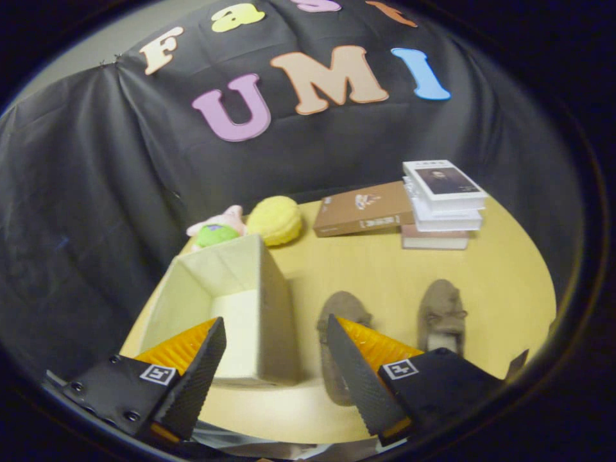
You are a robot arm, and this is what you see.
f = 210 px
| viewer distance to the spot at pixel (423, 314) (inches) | 10 |
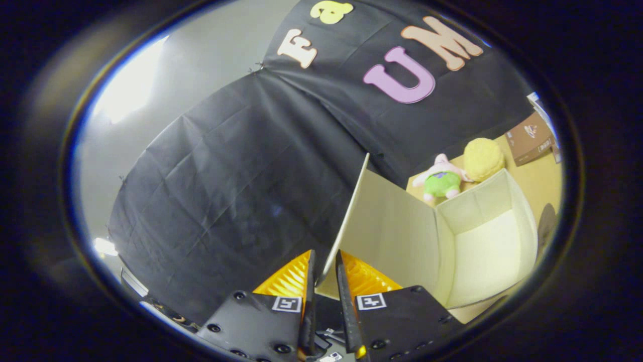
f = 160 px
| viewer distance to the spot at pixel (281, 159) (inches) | 33 |
